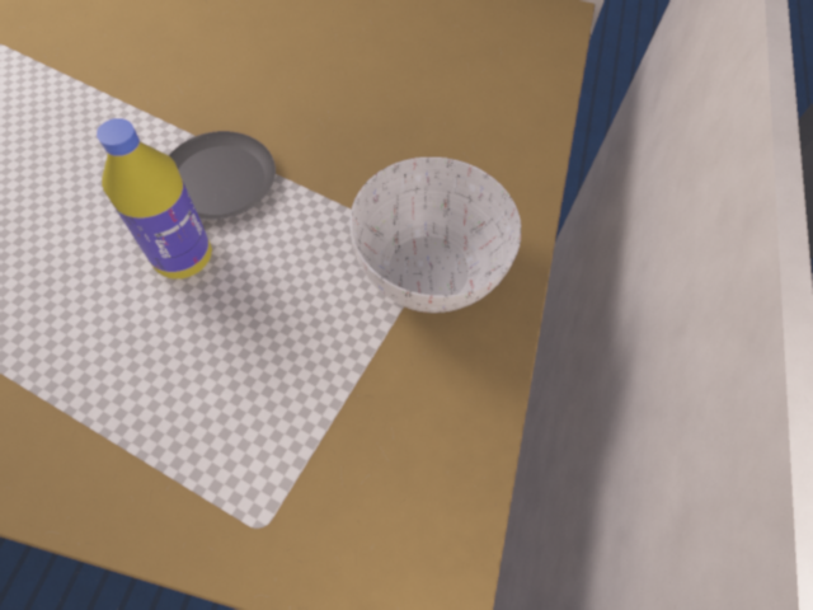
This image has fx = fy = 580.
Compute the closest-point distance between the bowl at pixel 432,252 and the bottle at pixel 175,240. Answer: 15.8 centimeters
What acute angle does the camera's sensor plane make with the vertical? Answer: 62 degrees
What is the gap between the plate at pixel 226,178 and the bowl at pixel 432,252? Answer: 13.5 centimeters
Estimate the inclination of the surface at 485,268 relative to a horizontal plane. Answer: 54 degrees
